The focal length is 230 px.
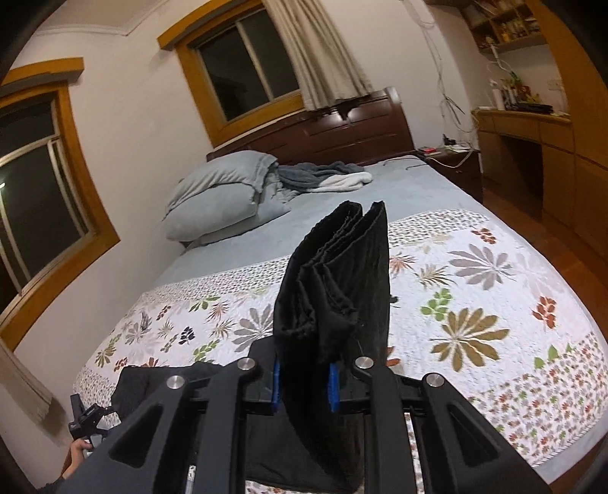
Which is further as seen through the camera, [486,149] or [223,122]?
[223,122]

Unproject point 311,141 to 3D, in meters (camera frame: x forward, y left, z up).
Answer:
(1.772, -0.067, 0.979)

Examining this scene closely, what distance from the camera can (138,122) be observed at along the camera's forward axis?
1.578 metres

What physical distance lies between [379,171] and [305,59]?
3.710 feet

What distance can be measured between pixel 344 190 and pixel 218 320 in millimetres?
980

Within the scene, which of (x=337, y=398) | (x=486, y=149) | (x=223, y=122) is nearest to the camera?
(x=337, y=398)

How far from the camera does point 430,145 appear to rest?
5.442ft

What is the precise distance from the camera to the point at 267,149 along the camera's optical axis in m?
1.880

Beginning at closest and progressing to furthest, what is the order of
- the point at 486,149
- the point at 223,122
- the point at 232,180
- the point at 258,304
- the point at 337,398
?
the point at 337,398 → the point at 258,304 → the point at 232,180 → the point at 486,149 → the point at 223,122

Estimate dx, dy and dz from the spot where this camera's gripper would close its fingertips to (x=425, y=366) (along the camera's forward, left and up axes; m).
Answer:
(0.184, -0.199, -0.140)

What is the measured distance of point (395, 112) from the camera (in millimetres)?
1519

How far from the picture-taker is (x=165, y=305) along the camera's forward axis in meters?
0.896

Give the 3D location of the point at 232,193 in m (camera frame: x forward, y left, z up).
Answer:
(1.218, 0.396, 0.363)

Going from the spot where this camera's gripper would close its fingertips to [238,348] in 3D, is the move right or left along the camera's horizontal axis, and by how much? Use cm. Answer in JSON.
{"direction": "left", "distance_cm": 17.3}

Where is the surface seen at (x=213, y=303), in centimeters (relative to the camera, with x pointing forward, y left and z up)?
(79.5, 32.8, -16.5)

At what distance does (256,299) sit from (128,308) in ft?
4.599

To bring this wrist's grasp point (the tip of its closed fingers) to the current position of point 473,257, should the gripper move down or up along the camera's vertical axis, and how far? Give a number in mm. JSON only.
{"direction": "up", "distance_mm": 38}

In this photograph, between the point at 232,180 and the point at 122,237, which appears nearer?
the point at 232,180

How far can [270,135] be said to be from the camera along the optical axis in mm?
1830

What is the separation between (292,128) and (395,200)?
1289 millimetres

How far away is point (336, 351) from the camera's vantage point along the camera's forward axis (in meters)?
0.083

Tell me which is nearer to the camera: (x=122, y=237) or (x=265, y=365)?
(x=265, y=365)

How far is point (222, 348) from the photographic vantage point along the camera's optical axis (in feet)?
1.898

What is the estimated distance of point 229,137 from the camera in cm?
195.6

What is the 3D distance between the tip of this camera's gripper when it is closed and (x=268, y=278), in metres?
0.698

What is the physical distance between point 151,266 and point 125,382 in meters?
1.554

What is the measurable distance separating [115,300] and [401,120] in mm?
2648
